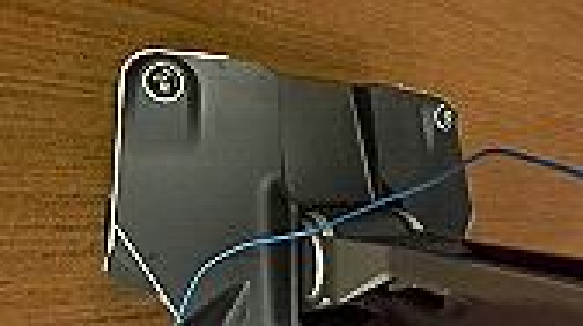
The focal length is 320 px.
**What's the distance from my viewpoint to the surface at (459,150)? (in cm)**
about 67.2 cm

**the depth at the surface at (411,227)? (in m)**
about 0.452 m

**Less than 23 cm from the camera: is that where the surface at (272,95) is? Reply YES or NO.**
NO

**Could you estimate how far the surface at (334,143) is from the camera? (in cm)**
about 58.2 cm

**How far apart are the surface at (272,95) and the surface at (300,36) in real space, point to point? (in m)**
about 0.249 m

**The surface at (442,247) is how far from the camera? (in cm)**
about 33.3 cm

